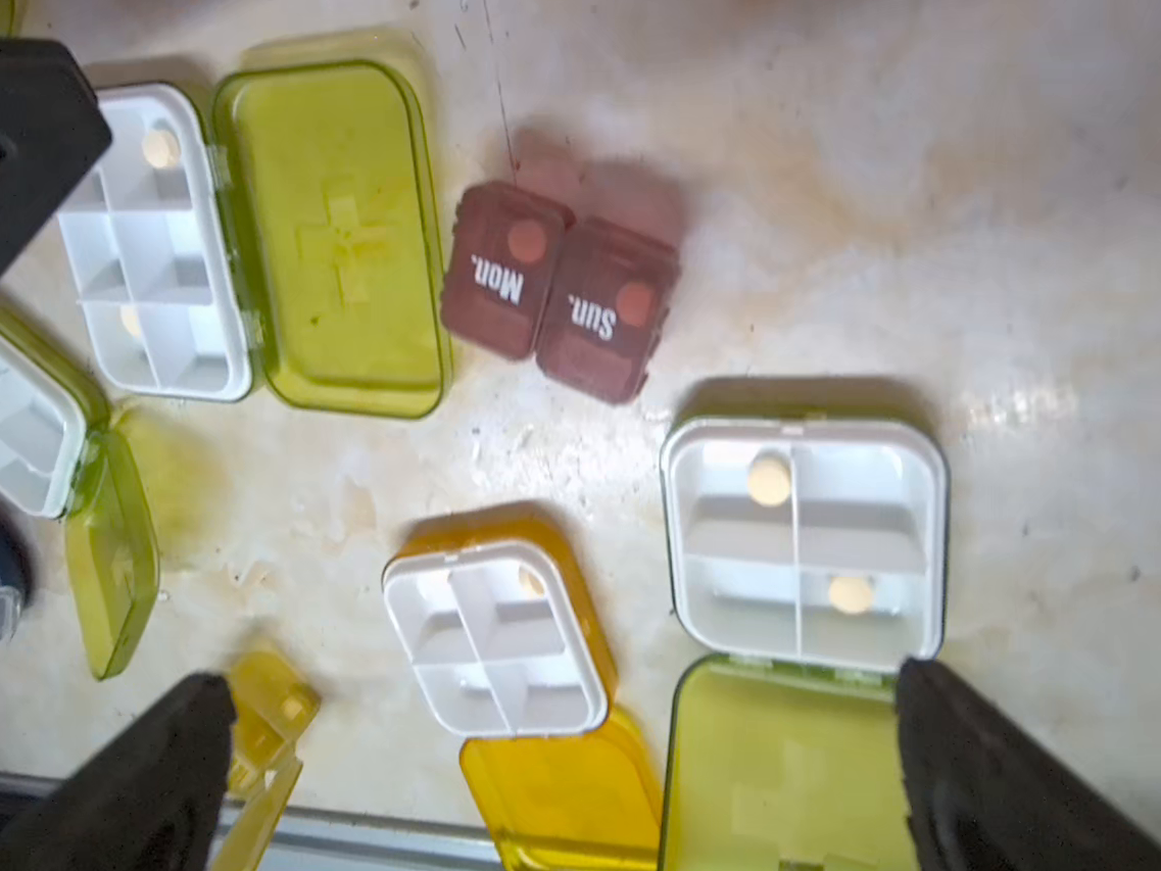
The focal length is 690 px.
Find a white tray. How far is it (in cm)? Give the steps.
Location: (811, 580)
Opposite edges: (800, 661), (805, 422)
Size in pixels = √((805 − 800)² + (661 − 422)²) = 239 px
True size ≈ 6.4 cm
Distance from the camera = focal length × true size / size in pixels = 690 × 6.4 / 239 = 18.5 cm
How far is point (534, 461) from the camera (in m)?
0.218
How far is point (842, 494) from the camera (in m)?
0.175
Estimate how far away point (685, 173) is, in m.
0.176
